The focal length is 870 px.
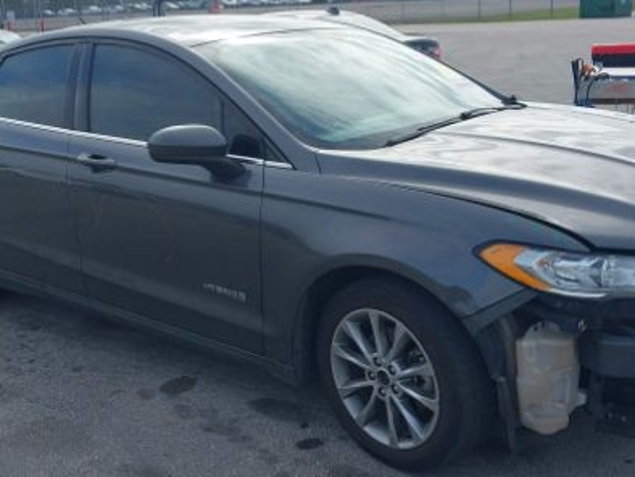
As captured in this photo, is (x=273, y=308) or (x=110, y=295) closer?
(x=273, y=308)

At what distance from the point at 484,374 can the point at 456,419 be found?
0.20m

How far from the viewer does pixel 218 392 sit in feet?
13.4

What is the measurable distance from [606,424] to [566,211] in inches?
30.0

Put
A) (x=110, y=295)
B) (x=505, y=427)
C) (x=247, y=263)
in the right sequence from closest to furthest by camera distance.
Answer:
(x=505, y=427), (x=247, y=263), (x=110, y=295)

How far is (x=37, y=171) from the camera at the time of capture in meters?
4.44

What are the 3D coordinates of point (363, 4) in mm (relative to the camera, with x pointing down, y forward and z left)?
(-16984, 62920, -3323)

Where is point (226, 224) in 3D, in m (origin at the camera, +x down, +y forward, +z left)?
(-0.06, 3.62, 0.38)

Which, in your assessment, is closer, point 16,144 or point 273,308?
point 273,308

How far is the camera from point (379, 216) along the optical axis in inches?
124

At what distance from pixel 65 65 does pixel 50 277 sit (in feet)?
3.68

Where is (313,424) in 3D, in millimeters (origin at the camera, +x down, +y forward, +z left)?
(805, 3742, 18)

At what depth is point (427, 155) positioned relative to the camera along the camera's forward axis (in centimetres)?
338

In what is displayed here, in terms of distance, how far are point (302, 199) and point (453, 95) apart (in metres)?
1.41

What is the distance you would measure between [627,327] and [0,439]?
261 cm

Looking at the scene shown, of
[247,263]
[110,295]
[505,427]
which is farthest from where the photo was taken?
[110,295]

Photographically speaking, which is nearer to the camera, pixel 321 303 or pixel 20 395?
pixel 321 303

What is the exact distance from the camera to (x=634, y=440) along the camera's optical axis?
3.47 metres

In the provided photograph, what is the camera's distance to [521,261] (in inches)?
112

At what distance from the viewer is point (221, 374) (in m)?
4.28

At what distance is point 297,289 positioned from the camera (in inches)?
134

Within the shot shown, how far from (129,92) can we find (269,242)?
119 centimetres

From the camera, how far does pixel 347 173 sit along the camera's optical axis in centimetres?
330
